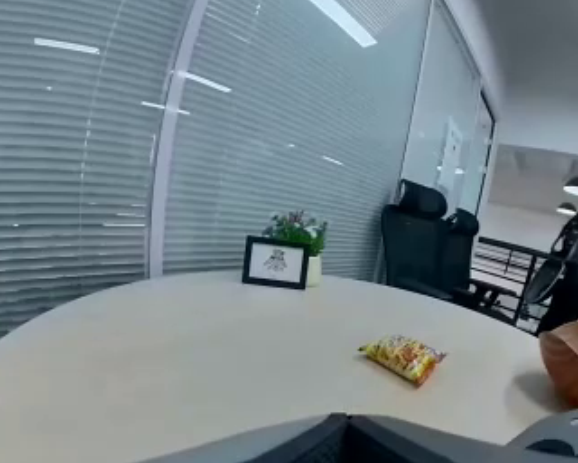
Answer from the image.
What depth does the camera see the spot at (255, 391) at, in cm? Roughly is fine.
26 centimeters

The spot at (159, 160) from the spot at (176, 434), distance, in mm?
594 millimeters

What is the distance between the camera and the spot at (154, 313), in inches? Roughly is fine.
16 inches

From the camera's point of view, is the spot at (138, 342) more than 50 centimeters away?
no

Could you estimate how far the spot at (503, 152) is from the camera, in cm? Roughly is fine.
255 centimeters

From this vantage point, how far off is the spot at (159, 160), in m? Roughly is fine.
0.64 meters

